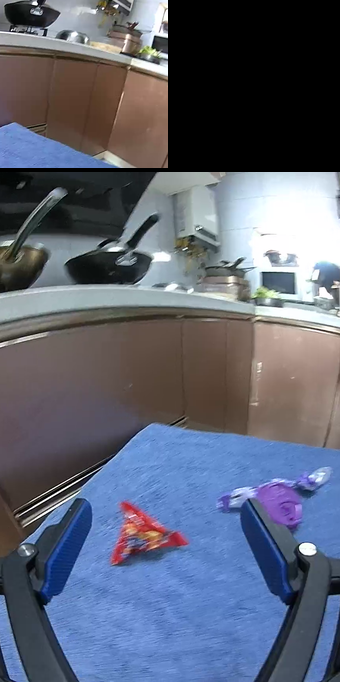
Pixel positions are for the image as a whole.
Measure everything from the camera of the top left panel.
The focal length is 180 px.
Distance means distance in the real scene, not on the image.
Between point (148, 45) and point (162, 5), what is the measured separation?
1.589 feet

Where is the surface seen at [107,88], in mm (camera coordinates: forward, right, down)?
(1087, 145, 25)

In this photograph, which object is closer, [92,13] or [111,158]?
[111,158]

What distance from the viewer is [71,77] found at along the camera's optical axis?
2.812 feet

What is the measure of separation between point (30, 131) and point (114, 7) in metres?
1.430

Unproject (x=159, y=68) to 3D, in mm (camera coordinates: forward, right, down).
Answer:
(1036, 458, -112)

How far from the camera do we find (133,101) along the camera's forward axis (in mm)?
1157

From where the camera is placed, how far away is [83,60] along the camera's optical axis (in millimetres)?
881

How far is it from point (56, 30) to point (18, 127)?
0.948 m

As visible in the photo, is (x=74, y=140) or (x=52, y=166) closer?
(x=52, y=166)

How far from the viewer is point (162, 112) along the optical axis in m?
1.011

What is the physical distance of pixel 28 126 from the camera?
0.741m

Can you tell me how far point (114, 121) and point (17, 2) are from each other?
1.006 metres

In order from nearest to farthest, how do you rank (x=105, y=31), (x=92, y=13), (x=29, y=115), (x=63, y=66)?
(x=29, y=115) < (x=63, y=66) < (x=92, y=13) < (x=105, y=31)

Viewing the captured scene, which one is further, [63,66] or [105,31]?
[105,31]

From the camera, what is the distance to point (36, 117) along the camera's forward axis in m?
0.764

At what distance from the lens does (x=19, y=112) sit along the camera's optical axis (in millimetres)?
697

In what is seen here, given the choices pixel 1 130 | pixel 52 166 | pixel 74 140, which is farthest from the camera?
pixel 74 140

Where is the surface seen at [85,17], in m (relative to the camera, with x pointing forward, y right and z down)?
(1.539, 0.000, -0.605)

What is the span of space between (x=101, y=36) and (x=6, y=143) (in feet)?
4.754

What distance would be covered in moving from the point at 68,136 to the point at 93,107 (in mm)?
225

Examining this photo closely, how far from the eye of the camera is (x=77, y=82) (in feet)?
2.933

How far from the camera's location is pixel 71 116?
0.925m
